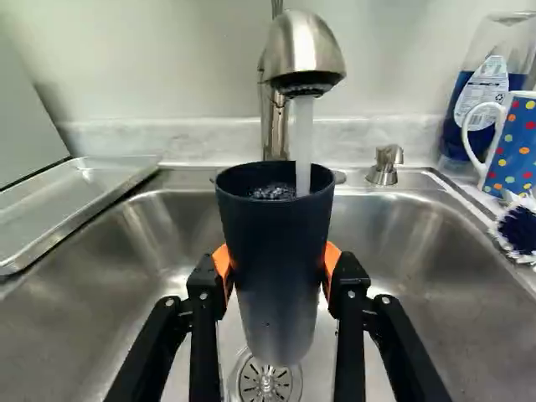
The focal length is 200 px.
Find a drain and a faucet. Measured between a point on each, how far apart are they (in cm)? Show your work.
Drain: pixel (254, 381), depth ≈ 30.9 cm
Faucet: pixel (389, 155), depth ≈ 32.7 cm
Difference across the image ≈ 42.0 cm
Depth difference = 32.7 − 30.9 = 1.8 cm
Straight-line distance = √(difference across the image² + depth difference²) = √(42.0² + 1.8²) = 42.0 cm
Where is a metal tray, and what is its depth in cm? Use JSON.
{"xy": [45, 207], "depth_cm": 33.7}
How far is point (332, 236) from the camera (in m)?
0.37
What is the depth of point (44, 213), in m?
0.32
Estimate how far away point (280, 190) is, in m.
0.17
